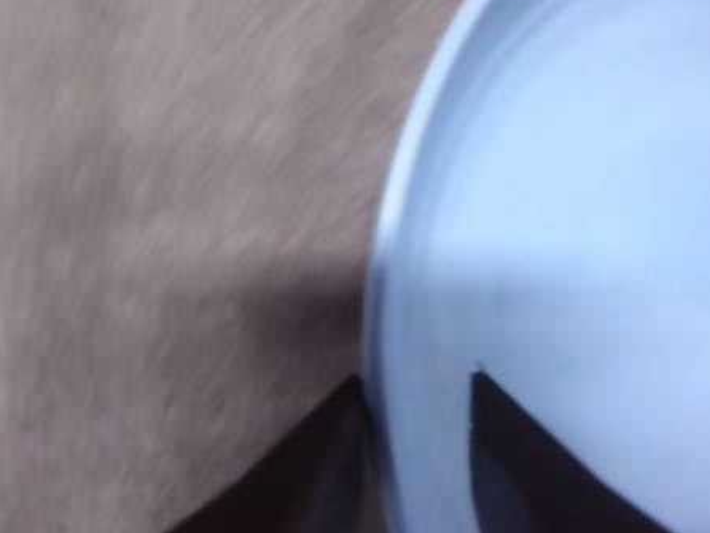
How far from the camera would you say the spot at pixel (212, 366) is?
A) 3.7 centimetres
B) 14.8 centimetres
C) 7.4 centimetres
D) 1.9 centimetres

B

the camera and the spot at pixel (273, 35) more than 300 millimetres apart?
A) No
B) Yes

A

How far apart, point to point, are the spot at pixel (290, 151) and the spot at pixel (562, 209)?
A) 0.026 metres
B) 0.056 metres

B

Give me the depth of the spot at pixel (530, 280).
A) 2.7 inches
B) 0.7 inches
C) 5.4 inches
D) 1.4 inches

C

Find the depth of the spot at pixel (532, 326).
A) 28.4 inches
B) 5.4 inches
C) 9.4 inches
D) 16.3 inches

B

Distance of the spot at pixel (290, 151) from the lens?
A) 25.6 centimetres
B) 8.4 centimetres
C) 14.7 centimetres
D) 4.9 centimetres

C

